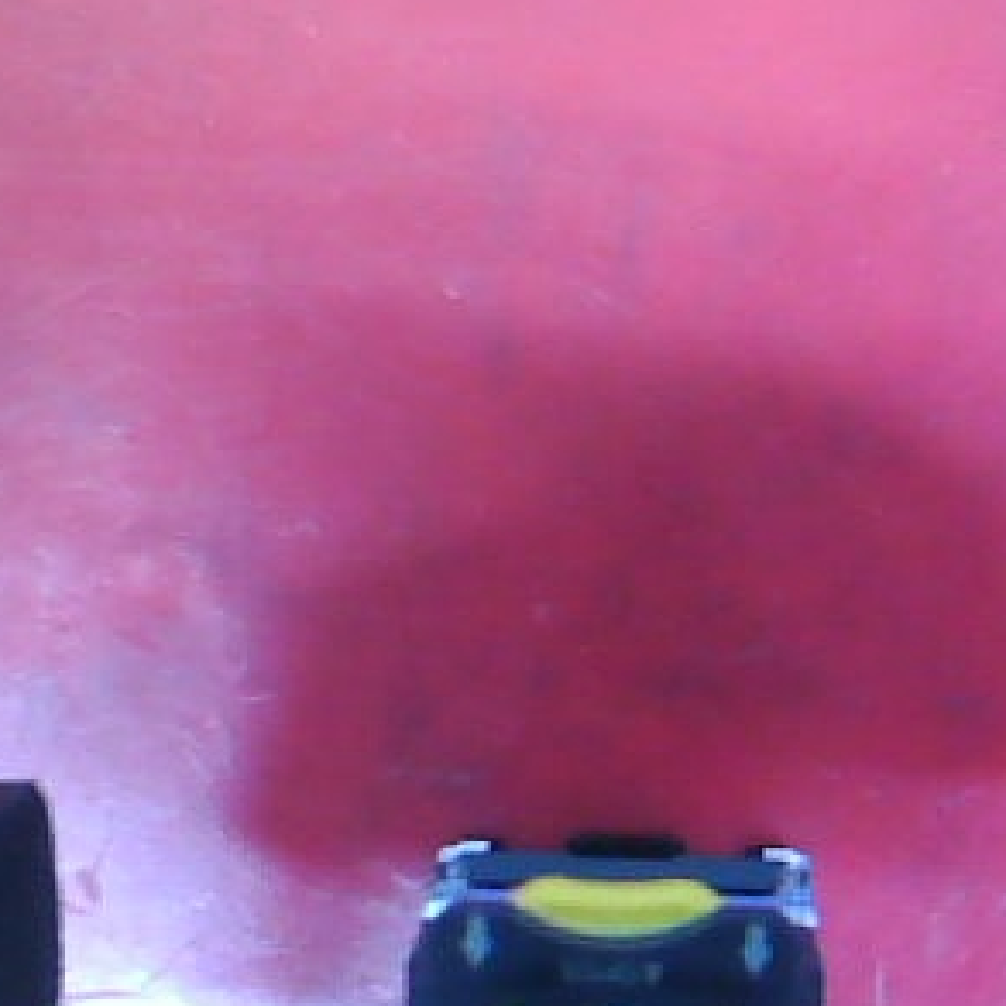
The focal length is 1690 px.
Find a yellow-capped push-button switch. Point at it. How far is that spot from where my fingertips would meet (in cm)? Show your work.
Where the fingertips would meet: pixel (687, 901), depth ≈ 12.0 cm
Yellow-capped push-button switch: pixel (578, 908), depth ≈ 12.9 cm
Ahead = object depth - fingertip depth = 12.9 - 12.0 = 0.9 cm
Right of the fingertips ≈ -0.8 cm
Down from the fingertips ≈ 0.3 cm
Straight-line distance = sqrt(ahead^2 + right^2 + down^2) = sqrt(0.9^2 + (-0.8)^2 + 0.3^2) = 1.2 cm
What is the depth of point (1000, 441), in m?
0.15
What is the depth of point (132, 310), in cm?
15.4
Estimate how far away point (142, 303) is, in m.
0.15
